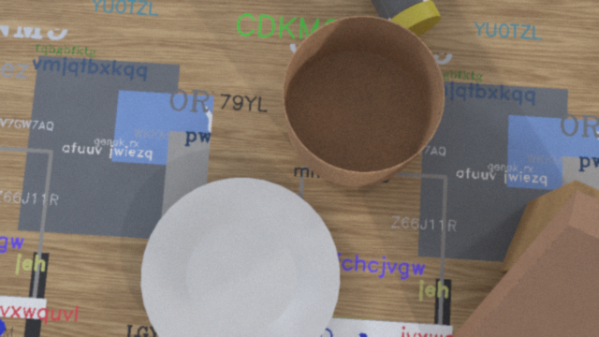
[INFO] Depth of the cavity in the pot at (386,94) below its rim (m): 0.081
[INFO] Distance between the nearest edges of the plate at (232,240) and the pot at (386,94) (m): 0.025
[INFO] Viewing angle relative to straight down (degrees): 10
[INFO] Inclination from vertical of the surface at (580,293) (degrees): 27
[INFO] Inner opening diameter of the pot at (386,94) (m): 0.124
